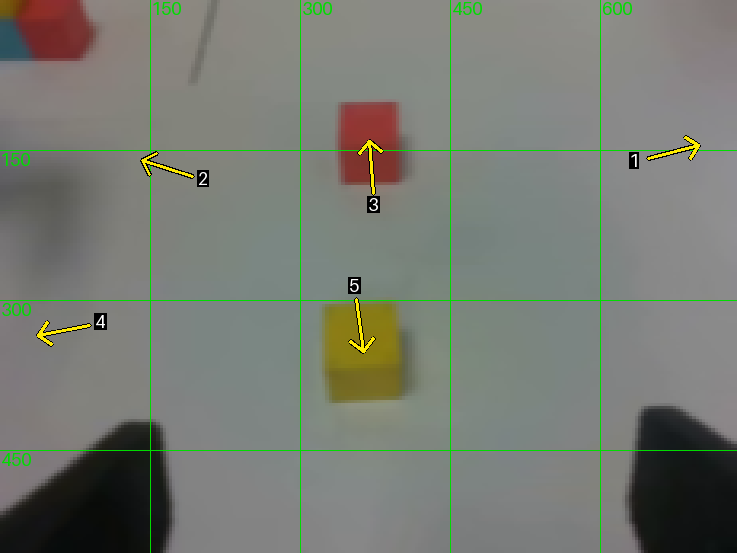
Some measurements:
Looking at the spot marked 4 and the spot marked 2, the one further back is the spot marked 2.
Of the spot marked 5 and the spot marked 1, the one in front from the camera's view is the spot marked 5.
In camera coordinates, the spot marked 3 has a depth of 465 mm.
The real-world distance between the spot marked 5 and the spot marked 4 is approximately 205 mm.
